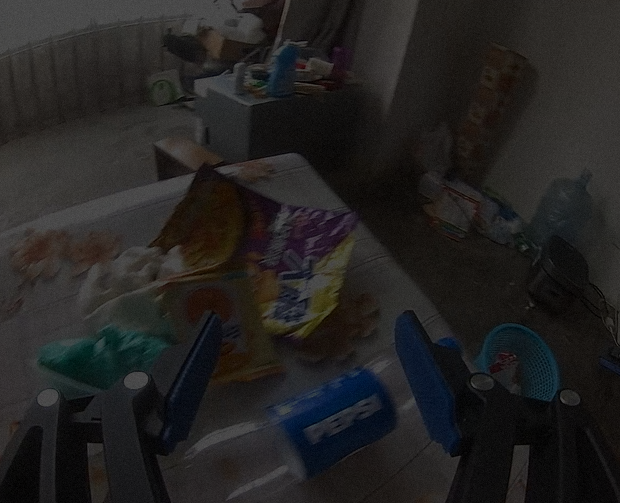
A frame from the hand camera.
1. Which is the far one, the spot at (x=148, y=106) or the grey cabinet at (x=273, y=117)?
The spot at (x=148, y=106)
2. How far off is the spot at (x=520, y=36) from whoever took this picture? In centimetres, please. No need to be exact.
Roughly 107 centimeters
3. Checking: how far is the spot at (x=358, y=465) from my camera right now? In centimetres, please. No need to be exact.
Roughly 23 centimeters
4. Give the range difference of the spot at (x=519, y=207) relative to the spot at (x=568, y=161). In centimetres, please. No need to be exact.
Roughly 32 centimeters
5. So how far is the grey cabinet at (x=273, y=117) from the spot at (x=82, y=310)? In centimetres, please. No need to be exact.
Roughly 86 centimeters
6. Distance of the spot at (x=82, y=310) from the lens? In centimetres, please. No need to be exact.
Roughly 28 centimeters
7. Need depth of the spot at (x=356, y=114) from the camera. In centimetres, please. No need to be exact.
Roughly 133 centimeters
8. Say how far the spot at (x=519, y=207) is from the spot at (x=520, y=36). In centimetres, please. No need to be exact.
Roughly 91 centimeters
